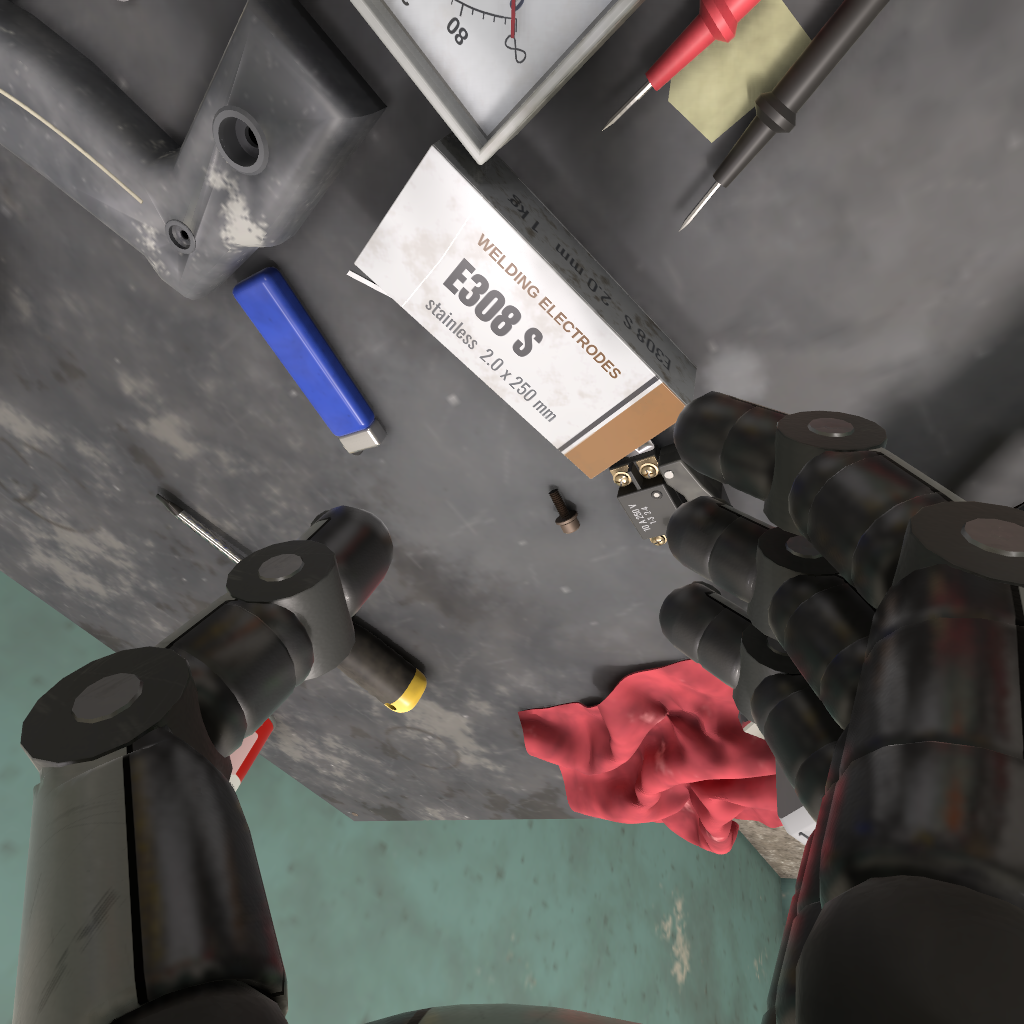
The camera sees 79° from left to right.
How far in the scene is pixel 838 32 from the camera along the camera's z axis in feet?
0.506

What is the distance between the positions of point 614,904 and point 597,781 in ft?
3.397

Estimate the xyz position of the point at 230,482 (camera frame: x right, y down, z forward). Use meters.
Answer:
(-0.164, -0.017, 0.358)

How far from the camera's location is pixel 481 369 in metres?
0.222

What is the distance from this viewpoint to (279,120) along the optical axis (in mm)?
194

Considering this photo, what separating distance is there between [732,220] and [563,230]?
5.5 centimetres

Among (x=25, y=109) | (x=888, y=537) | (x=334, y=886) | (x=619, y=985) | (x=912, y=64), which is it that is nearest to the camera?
(x=888, y=537)

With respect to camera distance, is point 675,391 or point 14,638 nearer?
point 675,391

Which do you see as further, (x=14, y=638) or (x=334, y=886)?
(x=334, y=886)

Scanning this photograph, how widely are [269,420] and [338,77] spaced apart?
0.168m

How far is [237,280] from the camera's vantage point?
0.867 feet

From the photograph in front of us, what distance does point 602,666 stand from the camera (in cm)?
37.8

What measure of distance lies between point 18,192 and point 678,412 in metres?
0.294

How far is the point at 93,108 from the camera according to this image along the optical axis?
0.213 meters

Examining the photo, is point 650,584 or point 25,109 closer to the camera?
point 25,109

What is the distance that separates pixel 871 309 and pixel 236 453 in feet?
1.001

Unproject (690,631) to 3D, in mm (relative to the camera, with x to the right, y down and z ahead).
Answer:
(39, 26, 134)

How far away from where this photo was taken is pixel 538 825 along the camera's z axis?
3.844 feet

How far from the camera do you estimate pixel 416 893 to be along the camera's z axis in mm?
920

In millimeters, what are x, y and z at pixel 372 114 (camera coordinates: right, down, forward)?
(-44, -127, 196)

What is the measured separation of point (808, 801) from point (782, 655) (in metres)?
0.027

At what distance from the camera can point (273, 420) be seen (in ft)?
1.032

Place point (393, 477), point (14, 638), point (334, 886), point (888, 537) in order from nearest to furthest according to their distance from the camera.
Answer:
point (888, 537)
point (393, 477)
point (14, 638)
point (334, 886)
